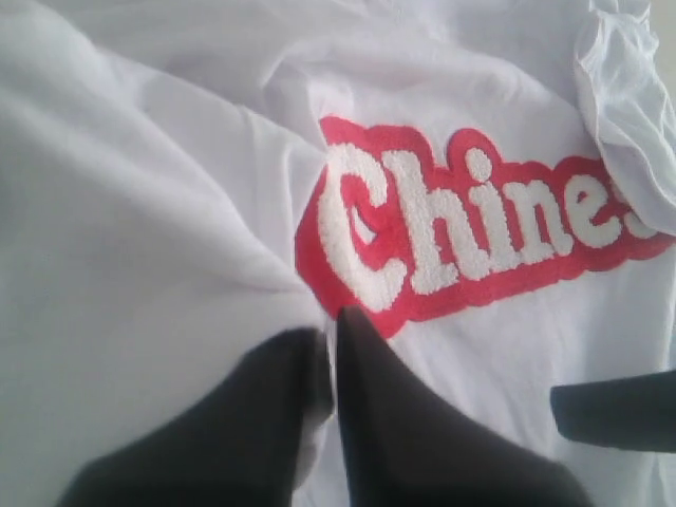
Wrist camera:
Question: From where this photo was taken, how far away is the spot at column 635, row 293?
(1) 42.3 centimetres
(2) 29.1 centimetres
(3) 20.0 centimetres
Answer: (2)

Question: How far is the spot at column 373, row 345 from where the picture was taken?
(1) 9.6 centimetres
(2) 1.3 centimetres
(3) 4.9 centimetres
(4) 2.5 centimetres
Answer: (1)

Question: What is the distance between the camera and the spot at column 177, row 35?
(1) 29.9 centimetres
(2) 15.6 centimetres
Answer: (2)

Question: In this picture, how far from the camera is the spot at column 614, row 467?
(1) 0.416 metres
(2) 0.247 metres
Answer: (2)

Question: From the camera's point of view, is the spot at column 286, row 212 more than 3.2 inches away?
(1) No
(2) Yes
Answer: (2)

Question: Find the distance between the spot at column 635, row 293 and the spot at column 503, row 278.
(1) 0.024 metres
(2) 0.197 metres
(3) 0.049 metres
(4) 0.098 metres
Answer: (4)

